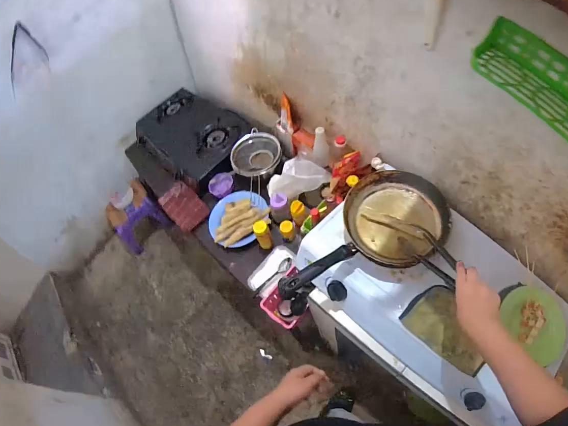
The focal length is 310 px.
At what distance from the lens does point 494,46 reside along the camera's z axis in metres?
0.397

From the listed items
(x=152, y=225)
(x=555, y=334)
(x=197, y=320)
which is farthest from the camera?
(x=152, y=225)

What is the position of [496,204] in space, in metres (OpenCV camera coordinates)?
(0.516, -0.037, 0.641)

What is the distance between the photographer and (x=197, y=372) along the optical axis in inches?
51.79

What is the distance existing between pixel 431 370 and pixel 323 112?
2.737 ft

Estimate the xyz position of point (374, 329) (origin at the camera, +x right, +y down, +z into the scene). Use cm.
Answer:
(20.1, 26.7, 65.8)

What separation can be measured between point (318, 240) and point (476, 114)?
1.522ft

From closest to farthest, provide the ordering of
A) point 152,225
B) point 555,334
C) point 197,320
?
point 555,334
point 197,320
point 152,225

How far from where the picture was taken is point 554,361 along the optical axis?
446 millimetres

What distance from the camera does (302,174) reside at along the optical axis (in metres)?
1.066

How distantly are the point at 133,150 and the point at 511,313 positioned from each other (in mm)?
1897

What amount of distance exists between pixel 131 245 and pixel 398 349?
1691 mm

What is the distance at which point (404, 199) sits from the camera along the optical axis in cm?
74.6

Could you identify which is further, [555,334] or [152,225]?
[152,225]

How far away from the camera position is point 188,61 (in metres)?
1.563

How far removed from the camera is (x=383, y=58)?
65.6 cm

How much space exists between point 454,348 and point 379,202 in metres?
0.395

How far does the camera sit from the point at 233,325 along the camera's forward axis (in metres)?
1.425

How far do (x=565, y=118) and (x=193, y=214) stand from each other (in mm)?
1191

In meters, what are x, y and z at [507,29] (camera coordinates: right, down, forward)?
(0.341, -0.337, 0.363)

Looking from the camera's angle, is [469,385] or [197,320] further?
[197,320]

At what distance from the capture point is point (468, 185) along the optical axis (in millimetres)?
687
